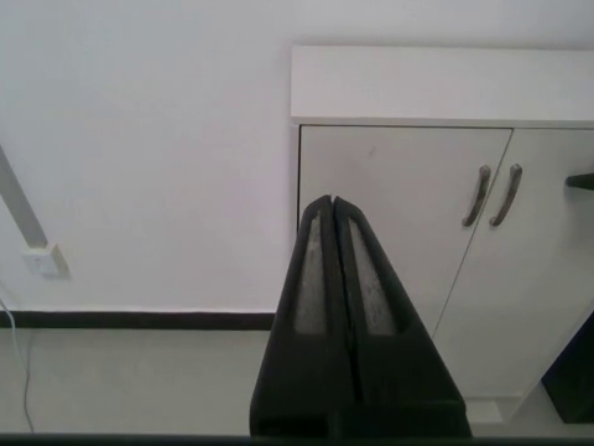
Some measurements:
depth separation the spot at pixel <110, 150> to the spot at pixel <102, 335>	13 in.
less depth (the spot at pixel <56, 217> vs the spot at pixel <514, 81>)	The spot at pixel <514, 81>.
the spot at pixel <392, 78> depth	21 in.
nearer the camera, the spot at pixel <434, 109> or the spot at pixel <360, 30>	The spot at pixel <434, 109>.
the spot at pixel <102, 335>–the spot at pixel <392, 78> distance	39 in.
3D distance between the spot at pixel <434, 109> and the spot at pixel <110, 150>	24 in.
